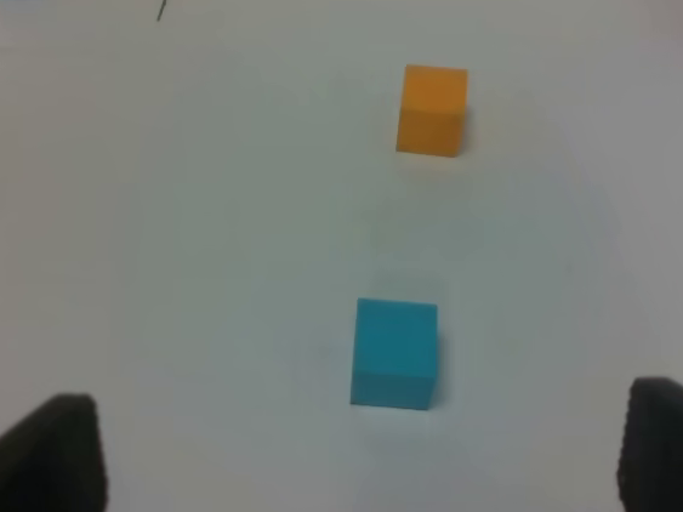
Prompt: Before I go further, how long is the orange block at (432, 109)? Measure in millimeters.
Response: close to 56 mm

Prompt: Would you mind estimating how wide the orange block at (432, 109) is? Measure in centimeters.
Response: Around 4.0 cm, I'd say.

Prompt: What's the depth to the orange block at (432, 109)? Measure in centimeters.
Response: Around 46.2 cm.

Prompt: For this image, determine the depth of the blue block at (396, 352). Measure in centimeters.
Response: 36.1 cm or so.

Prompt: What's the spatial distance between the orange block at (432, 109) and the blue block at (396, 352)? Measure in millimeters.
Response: Close to 173 mm.

